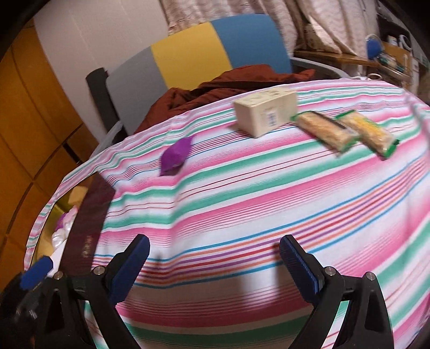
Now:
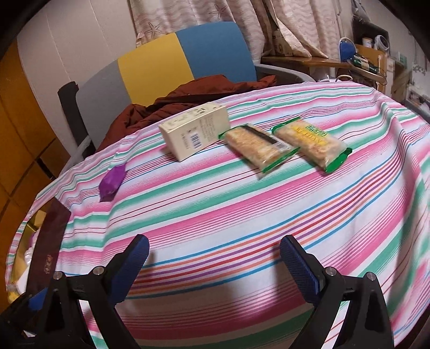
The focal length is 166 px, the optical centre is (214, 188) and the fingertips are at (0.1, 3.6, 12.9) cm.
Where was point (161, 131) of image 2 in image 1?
[237, 107]
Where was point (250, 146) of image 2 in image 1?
[325, 129]
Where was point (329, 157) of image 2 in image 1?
[385, 145]
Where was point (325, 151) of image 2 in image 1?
[382, 140]
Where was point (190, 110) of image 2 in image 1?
[260, 91]
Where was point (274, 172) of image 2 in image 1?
[347, 153]
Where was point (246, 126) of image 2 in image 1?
[314, 112]
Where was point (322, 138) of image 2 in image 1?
[378, 129]
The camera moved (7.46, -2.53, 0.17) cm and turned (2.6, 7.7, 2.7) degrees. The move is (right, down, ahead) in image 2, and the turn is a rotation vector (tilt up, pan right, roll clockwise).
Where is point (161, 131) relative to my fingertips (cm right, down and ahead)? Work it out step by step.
Match in image 1: (237, 107)
Lens distortion: too large to triangulate
Estimated depth: about 22.6 cm
Right of the camera: about -7.7 cm
Down from the camera: about -8.4 cm
From the fingertips = (right, down, depth) - fingertips = (-7.7, -8.4, 22.6) - (0.1, 3.6, 12.9) = (-7.8, -12.0, 9.7) cm
If I closed now, would that point be between the fingertips? no
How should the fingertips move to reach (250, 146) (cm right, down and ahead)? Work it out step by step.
Match in image 1: (325, 129)
Lens distortion: too large to triangulate
Estimated depth: about 18.9 cm
Right of the camera: about 4.3 cm
Down from the camera: about -4.9 cm
From the fingertips = (right, down, depth) - fingertips = (4.3, -4.9, 18.9) - (0.1, 3.6, 12.9) = (4.2, -8.5, 6.0) cm
If I closed now, would that point be between the fingertips? no
